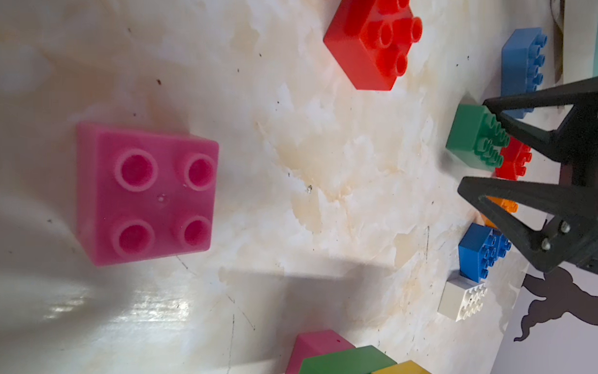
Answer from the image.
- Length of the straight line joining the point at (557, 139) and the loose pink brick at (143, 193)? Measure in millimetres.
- Approximately 306 mm
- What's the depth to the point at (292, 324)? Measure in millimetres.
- Approximately 162 mm
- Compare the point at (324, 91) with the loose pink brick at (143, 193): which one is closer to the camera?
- The loose pink brick at (143, 193)
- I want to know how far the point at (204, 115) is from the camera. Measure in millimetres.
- Approximately 108 mm
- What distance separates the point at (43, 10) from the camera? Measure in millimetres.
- Approximately 77 mm
